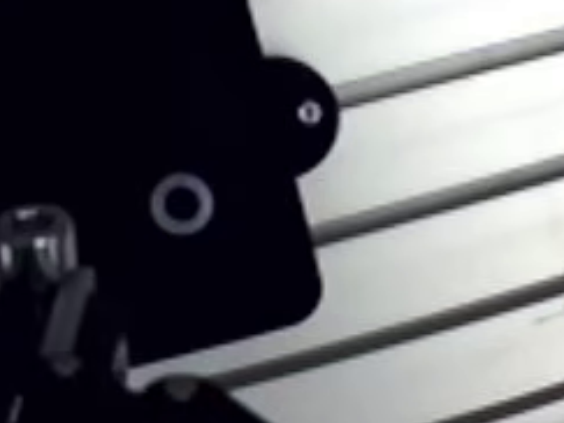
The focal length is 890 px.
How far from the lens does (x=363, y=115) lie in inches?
13.24

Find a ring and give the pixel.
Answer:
(179, 203)

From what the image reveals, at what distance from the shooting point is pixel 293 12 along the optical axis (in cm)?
32.4

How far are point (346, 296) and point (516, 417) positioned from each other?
100 millimetres

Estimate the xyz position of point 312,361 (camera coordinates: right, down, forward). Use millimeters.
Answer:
(13, 62, 365)

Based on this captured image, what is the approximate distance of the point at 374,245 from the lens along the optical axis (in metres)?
0.350

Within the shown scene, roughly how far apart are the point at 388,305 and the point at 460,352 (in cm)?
3.9

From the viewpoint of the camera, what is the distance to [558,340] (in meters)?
0.369

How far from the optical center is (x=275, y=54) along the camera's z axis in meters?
0.327

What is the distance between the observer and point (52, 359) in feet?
0.436

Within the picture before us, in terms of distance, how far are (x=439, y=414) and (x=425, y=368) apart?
0.93 inches

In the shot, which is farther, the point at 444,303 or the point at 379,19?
the point at 444,303

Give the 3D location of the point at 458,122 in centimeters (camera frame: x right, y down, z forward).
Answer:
(6.9, -3.5, 34.1)

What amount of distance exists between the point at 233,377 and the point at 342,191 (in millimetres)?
90

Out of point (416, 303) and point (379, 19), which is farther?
point (416, 303)

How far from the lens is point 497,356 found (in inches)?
14.49

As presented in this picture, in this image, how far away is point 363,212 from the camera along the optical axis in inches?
13.77
